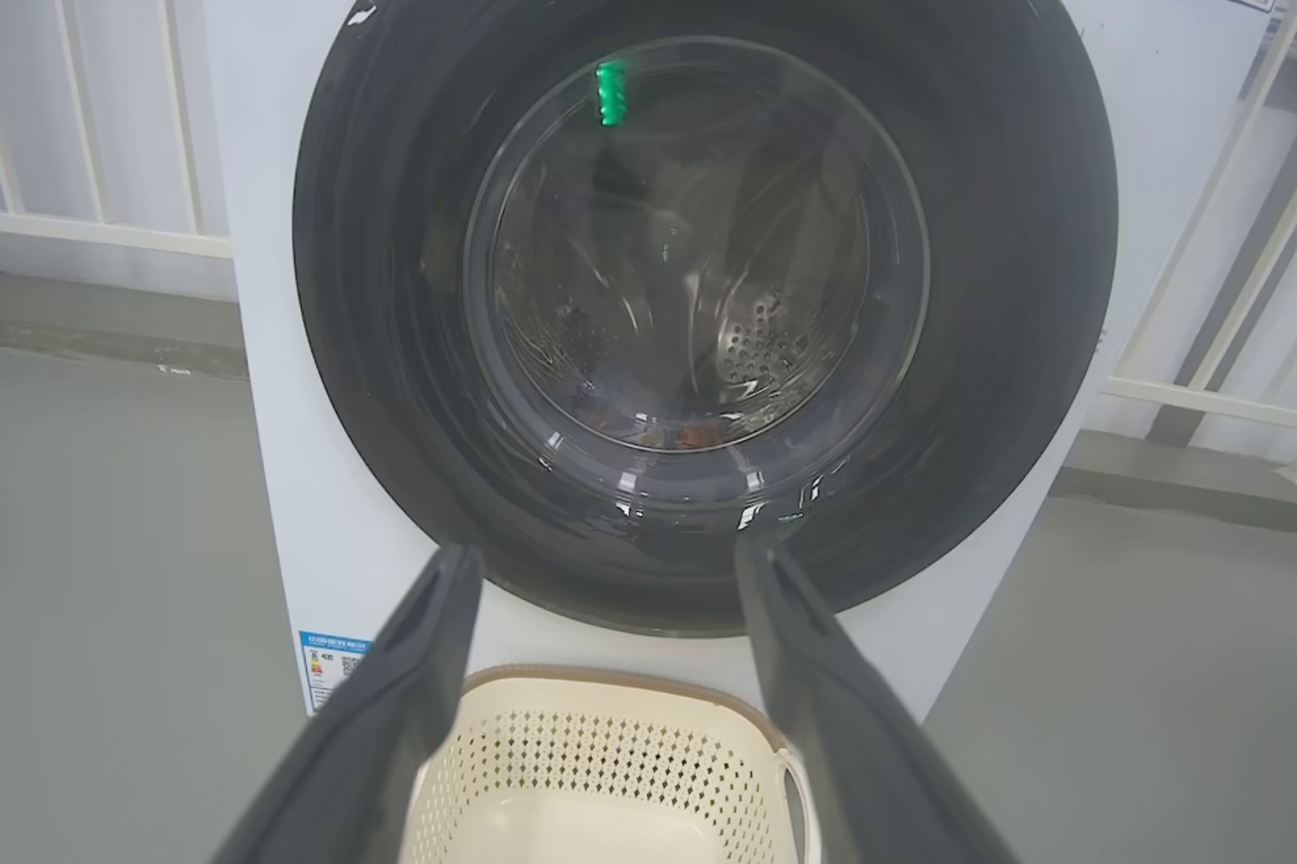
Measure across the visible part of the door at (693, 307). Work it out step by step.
True size ≈ 45.2 cm
Edges: (301, 307), (1105, 307)
Size in the image = 1105 - 301 = 804 px
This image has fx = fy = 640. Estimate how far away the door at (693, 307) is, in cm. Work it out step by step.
Depth = focal length * true size / size in the image = 640 * 45.2 / 804 = 36.0 cm
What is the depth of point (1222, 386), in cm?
113.7
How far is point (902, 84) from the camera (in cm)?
32.4
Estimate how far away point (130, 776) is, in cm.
51.9
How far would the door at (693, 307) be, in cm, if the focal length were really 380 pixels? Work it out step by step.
Depth = focal length * true size / size in the image = 380 * 45.2 / 804 = 21.4 cm
